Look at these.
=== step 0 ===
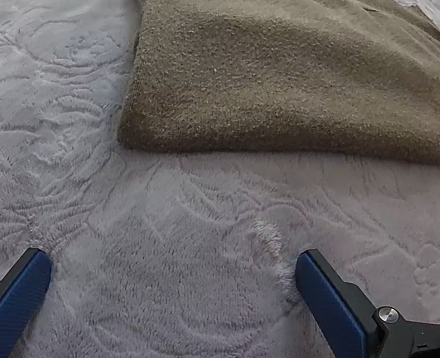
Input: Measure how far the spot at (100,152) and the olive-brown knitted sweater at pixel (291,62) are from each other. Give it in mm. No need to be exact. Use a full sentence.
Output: The real-world distance between the spot at (100,152) and the olive-brown knitted sweater at pixel (291,62) is approximately 113 mm.
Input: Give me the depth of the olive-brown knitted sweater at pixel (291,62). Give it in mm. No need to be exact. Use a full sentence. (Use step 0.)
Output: Measured from the camera, the olive-brown knitted sweater at pixel (291,62) is 156 mm away.
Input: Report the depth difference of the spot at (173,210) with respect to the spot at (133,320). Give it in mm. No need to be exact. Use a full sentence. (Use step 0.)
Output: How much farther the spot at (173,210) is than the spot at (133,320) from the camera: 23 mm.
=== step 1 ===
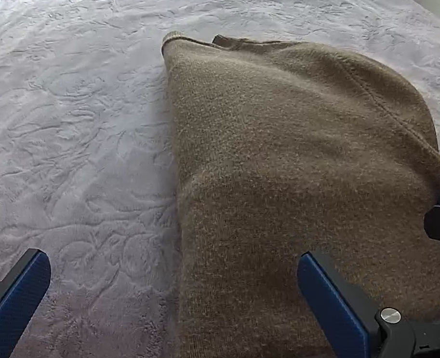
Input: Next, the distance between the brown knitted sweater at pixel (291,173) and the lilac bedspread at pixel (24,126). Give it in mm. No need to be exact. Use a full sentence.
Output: Measured point to point, the brown knitted sweater at pixel (291,173) and the lilac bedspread at pixel (24,126) are 234 mm apart.
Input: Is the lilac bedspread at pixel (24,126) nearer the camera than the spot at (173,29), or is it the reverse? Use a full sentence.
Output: Comparing how far the lilac bedspread at pixel (24,126) and the spot at (173,29) are from the camera, the nearer is the lilac bedspread at pixel (24,126).
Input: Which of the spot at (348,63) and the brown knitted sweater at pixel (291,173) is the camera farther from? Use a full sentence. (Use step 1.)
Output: Between the spot at (348,63) and the brown knitted sweater at pixel (291,173), the object deeper in the scene is the spot at (348,63).
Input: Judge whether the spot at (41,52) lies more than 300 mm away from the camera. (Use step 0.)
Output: No
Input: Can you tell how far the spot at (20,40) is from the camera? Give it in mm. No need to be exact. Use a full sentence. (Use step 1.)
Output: In camera coordinates, the spot at (20,40) has a depth of 352 mm.
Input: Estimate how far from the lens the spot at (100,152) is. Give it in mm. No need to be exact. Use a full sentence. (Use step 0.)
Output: The spot at (100,152) lies at roughly 121 mm from the camera.
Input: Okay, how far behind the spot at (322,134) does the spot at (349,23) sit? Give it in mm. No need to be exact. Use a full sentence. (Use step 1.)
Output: The spot at (349,23) is farther from the camera than the spot at (322,134) by 246 mm.
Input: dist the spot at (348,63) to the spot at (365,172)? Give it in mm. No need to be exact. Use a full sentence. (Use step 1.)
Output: The vector from the spot at (348,63) to the spot at (365,172) has a length of 111 mm.
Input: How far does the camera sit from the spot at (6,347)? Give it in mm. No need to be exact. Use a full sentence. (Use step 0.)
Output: The estimated depth of the spot at (6,347) from the camera is 60 mm.
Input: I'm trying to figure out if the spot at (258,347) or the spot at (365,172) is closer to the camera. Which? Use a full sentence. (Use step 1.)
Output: Between the spot at (258,347) and the spot at (365,172), the one closer to the camera is the spot at (258,347).
